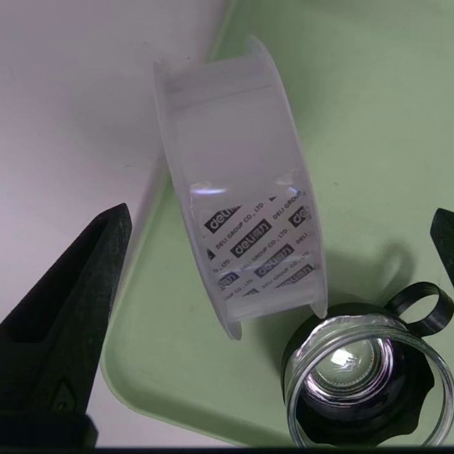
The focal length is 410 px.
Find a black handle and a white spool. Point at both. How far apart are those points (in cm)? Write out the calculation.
Black handle: at (443, 315), depth ≈ 18.6 cm
White spool: at (236, 188), depth ≈ 11.1 cm
Gap in the image plane ≈ 10.6 cm
Depth gap = 18.6 − 11.1 = 7.5 cm
Total distance = √(gap in the image plane² + depth gap²) = √(10.6² + 7.5²) = 13.0 cm
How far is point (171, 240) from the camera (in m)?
0.212
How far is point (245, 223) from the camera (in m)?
0.114
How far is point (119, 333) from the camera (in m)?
0.219
